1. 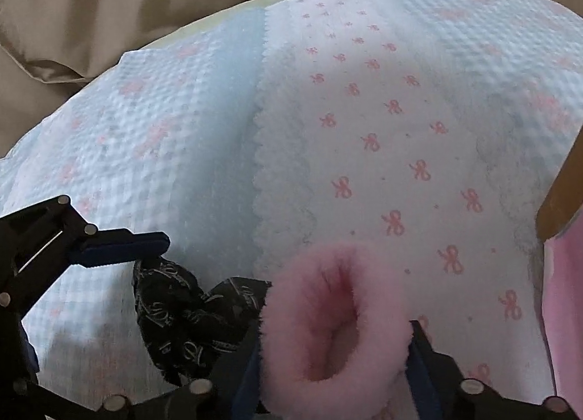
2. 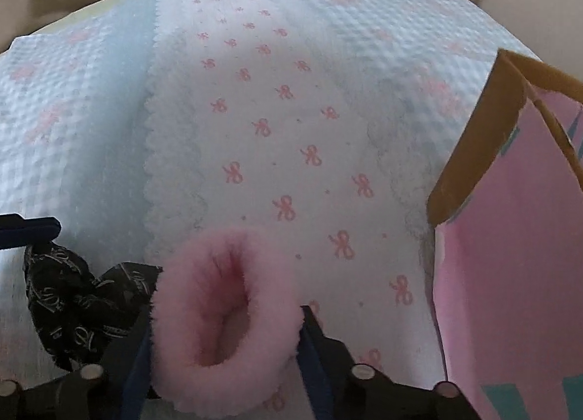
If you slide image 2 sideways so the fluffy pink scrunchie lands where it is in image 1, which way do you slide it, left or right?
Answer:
Right
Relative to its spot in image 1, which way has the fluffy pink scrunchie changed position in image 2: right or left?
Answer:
Left
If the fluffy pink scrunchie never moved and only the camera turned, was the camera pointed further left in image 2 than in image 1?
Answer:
No
